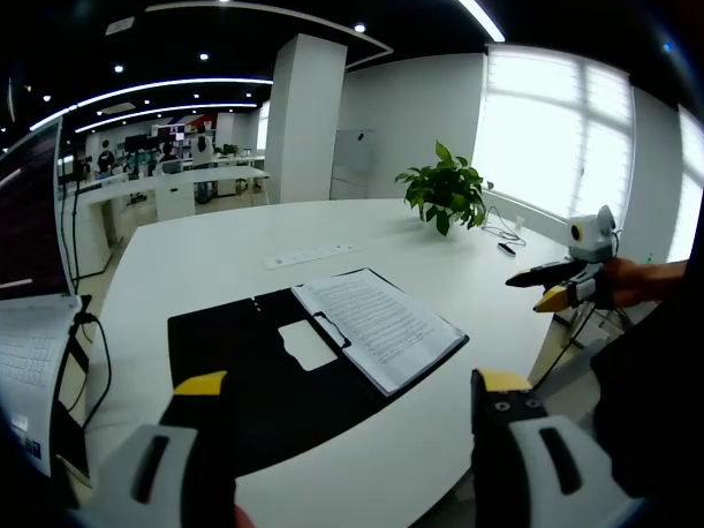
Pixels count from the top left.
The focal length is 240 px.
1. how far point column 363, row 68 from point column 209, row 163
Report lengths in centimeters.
311.7
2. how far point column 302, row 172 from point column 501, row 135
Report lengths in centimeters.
235.9
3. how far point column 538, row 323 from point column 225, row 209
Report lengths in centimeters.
420.7
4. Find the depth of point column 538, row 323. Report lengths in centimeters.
47.1
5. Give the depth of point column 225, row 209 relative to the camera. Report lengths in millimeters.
3604
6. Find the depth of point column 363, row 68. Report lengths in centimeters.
299.7
